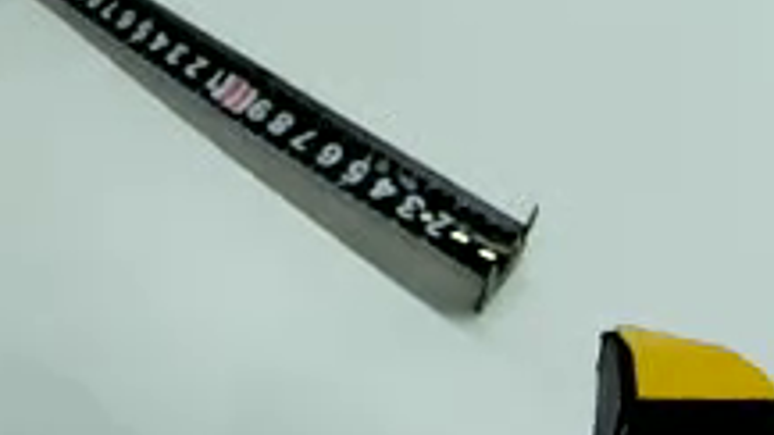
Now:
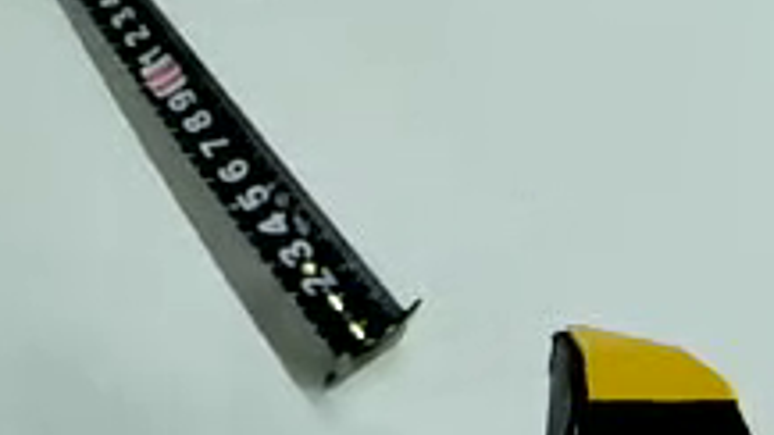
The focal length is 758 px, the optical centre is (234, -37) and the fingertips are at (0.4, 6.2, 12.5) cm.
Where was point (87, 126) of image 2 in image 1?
[165, 155]
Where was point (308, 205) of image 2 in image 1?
[408, 163]
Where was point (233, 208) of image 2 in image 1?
[342, 185]
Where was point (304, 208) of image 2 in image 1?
[406, 167]
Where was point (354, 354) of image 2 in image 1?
[499, 270]
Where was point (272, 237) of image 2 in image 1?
[385, 199]
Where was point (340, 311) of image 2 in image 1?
[467, 242]
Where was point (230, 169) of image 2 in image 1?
[325, 154]
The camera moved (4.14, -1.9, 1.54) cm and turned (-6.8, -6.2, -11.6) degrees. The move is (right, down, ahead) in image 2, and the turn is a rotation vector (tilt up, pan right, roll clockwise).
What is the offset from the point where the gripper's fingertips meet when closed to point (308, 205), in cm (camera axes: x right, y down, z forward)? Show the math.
In image 1: (408, 163)
Lens distortion: small
Without the rotation = (408, 163) rotated by (6.8, 6.2, 11.6) degrees = (455, 113)
Shift in x = 455 - 308 = 147 px
Pixels from centre = 455 - 234 = 221 px
Depth = (focal length · move right - pixels from centre · move ahead) / shift = (758 · 4.14 - 221 · 1.54) / 147 = (3138.12 - 340.34) / 147 = 2797.78 / 147 = 19.0 cm
Right of the camera ≈ 1.9 cm
Down from the camera ≈ 6.3 cm
Offset = (right, down, depth) - fingertips = (1.9, 6.3, 19.0) - (0.4, 6.2, 12.5) = (1.5, 0.1, 6.5) cm
Between the fingers? no
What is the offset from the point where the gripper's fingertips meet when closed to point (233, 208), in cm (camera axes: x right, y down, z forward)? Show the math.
In image 1: (342, 185)
Lens distortion: small
Without the rotation = (342, 185) rotated by (6.8, 6.2, 11.6) degrees = (385, 119)
Shift in x = 385 - 233 = 152 px
Pixels from centre = 385 - 234 = 151 px
Depth = (focal length · move right - pixels from centre · move ahead) / shift = (758 · 4.14 - 151 · 1.54) / 152 = (3138.12 - 232.54) / 152 = 2905.58 / 152 = 19.1 cm
Right of the camera ≈ 0.0 cm
Down from the camera ≈ 6.4 cm
Offset = (right, down, depth) - fingertips = (0.0, 6.4, 19.1) - (0.4, 6.2, 12.5) = (-0.4, 0.2, 6.6) cm
Between the fingers? no
